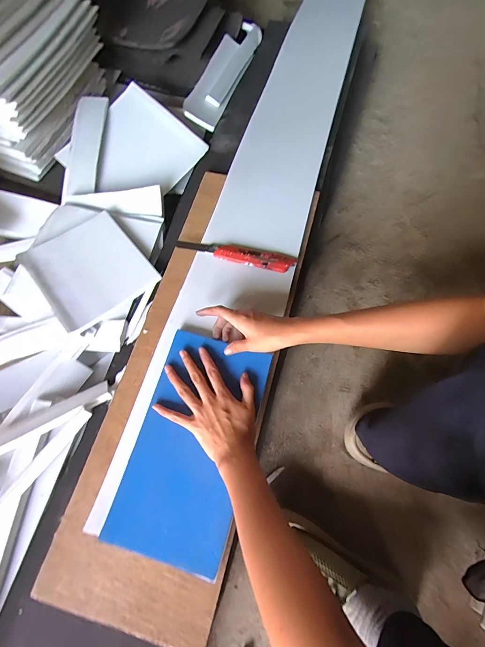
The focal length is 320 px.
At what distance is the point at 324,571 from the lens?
402mm

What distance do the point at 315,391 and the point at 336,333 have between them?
198mm

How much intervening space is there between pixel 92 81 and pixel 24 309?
55.1 centimetres

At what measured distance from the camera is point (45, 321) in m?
0.54

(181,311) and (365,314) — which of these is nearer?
(365,314)

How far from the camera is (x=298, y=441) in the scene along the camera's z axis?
20.91 inches

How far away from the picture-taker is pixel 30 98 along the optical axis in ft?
1.99

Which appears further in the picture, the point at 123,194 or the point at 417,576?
the point at 123,194

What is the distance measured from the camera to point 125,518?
392 millimetres

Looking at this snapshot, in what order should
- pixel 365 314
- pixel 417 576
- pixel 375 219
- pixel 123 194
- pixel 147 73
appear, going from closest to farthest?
pixel 365 314 < pixel 417 576 < pixel 123 194 < pixel 375 219 < pixel 147 73

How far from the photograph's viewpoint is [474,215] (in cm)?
69.7

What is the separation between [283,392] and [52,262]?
454 millimetres

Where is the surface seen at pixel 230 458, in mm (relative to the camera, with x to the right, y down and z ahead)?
(-14, 162, 380)

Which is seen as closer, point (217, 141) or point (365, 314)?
point (365, 314)

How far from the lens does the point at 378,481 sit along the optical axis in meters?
0.51

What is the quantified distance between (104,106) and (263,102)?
398 millimetres

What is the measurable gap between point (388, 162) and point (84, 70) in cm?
69.7

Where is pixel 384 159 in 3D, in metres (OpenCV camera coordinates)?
(0.322, -0.371, 0.717)

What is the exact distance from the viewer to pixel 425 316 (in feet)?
1.11

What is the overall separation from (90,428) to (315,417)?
357mm

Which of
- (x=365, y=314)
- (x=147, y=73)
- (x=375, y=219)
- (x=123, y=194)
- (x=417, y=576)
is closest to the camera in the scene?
(x=365, y=314)

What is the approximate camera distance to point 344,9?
714 millimetres

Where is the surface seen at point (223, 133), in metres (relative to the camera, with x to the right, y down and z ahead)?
(-0.040, -0.390, 0.648)
